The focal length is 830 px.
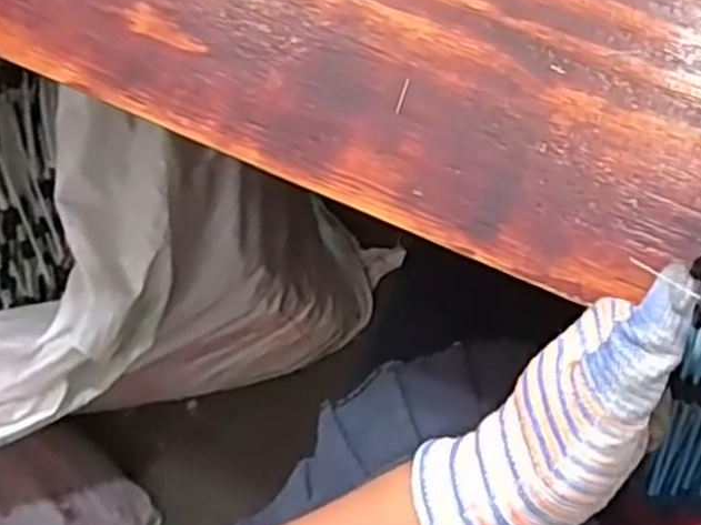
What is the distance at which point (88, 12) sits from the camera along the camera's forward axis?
1.381 feet

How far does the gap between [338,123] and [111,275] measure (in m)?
0.36

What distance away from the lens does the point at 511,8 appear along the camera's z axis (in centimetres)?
37.7

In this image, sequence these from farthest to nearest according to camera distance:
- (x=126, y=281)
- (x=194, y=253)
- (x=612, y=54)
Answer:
1. (x=194, y=253)
2. (x=126, y=281)
3. (x=612, y=54)

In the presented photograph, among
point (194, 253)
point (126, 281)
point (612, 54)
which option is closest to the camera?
point (612, 54)

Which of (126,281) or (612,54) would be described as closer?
(612,54)

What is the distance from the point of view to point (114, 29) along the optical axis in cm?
41.8

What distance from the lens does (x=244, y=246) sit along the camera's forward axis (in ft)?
2.71

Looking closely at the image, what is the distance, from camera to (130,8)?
1.366 ft

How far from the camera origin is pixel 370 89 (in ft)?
1.28

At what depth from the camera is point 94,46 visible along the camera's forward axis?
0.42 meters

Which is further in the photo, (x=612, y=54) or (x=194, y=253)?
(x=194, y=253)

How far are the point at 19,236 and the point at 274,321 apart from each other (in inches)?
9.93

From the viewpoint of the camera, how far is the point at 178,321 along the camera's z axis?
0.84m

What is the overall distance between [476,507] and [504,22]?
0.21 m

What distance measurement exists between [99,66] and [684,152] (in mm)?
278

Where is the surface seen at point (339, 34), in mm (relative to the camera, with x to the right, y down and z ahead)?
(-5, -110, 398)

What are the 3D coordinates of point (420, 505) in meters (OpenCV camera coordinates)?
(0.027, 0.085, 0.317)

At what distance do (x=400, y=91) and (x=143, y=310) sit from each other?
0.43 meters

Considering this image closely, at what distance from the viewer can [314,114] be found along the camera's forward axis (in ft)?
1.30

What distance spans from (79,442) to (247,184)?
0.44 meters

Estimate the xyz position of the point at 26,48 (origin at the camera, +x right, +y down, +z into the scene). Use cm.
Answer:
(-14.9, -10.4, 42.5)
